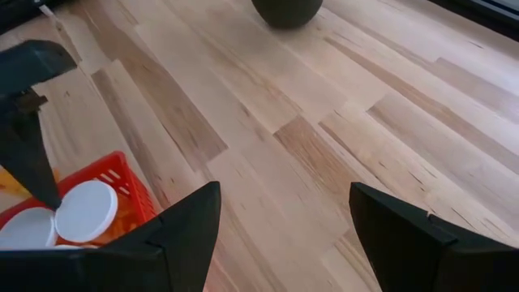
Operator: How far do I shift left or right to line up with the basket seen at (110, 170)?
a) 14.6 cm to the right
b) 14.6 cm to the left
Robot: b
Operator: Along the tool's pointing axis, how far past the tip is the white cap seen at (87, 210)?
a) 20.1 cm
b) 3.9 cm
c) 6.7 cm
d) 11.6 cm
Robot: c
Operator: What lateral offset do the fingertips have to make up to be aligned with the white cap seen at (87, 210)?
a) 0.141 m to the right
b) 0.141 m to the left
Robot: b
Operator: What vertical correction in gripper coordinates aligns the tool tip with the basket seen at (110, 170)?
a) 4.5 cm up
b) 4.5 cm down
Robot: b
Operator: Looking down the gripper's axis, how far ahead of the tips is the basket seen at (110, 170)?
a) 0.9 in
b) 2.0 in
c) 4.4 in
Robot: c
